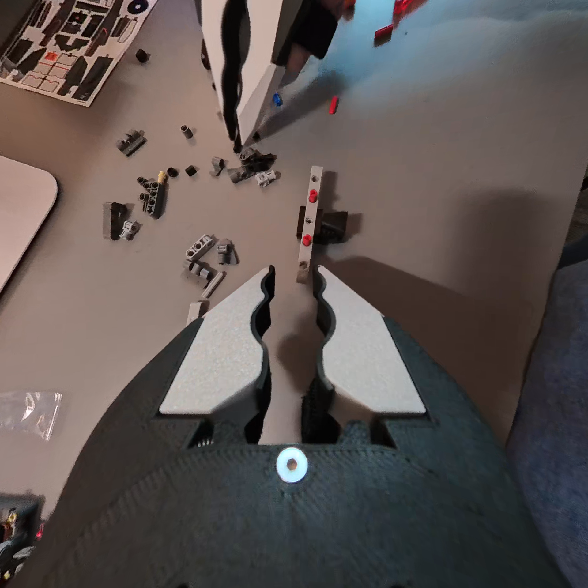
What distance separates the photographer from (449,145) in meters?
0.187

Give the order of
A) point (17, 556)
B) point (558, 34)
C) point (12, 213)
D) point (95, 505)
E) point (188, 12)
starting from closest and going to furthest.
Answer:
point (95, 505)
point (17, 556)
point (558, 34)
point (12, 213)
point (188, 12)

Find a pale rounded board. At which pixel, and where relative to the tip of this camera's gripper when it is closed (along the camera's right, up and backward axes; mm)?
(19,206), offset (-257, 66, -79)

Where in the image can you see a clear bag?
[28,413]

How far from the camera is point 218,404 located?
64 millimetres

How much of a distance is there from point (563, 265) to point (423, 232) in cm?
8.7

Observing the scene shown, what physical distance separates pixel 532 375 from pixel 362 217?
14.3cm

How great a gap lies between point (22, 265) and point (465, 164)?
0.377 metres

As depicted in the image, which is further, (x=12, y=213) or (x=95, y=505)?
(x=12, y=213)

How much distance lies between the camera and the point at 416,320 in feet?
0.540

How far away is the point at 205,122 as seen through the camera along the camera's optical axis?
22.5 cm

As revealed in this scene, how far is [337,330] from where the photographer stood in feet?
0.288

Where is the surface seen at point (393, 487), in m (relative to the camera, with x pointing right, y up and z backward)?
(0.019, -0.036, -0.046)

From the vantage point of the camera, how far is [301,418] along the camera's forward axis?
0.530 feet

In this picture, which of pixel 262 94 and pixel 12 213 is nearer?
pixel 262 94

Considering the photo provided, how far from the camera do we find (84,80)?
26.0 cm

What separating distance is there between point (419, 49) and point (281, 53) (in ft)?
0.459

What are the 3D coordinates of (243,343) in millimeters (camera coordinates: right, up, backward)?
(-17, -17, -82)

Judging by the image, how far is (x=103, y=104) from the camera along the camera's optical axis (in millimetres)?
249

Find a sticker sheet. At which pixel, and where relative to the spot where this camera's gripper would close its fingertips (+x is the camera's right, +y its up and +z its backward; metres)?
(63, 47), offset (-0.257, 0.260, -0.124)
